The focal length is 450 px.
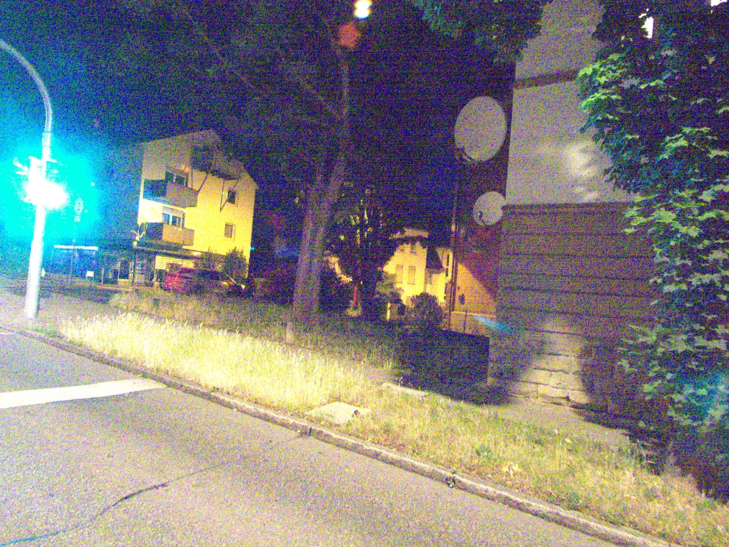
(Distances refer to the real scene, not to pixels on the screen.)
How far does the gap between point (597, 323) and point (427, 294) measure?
3389cm

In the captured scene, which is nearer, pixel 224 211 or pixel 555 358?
pixel 555 358

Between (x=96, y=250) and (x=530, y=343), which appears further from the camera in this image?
(x=96, y=250)

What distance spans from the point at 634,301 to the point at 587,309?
61 centimetres

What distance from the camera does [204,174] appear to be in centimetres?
3317

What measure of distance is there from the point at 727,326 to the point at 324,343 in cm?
723

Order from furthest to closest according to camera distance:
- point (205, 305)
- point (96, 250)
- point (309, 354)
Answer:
point (96, 250), point (205, 305), point (309, 354)

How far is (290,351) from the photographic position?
878 cm

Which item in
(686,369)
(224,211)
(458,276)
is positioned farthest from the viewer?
(224,211)

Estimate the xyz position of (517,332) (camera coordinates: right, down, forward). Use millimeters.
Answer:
(2426, 904, 7284)

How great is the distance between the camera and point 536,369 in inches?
278

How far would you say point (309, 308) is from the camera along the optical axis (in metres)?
11.9

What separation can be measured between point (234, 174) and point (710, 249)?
3267 cm

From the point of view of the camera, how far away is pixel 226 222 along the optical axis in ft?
116

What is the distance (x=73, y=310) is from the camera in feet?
34.8

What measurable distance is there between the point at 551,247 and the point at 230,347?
218 inches

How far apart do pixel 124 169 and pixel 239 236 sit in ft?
32.8

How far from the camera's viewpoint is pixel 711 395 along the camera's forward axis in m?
3.84

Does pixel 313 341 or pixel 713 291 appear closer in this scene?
pixel 713 291

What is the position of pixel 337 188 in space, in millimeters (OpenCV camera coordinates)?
(-709, -2084, 11591)

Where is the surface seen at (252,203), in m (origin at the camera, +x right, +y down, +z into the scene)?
(-9.57, -5.76, 37.90)

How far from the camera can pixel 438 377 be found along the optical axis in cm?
794

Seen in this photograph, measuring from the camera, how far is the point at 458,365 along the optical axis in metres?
9.35
